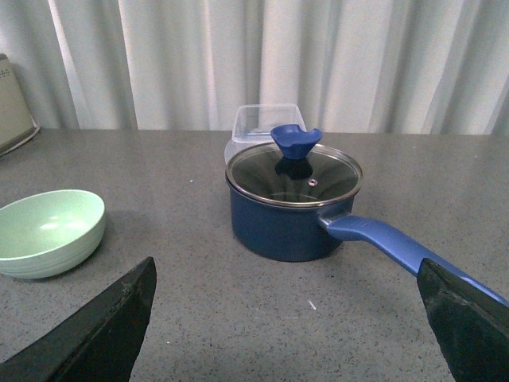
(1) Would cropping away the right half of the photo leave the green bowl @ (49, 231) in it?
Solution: Yes.
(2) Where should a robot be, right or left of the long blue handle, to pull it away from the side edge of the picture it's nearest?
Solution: Left.
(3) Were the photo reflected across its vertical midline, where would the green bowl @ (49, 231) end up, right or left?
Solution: Right.
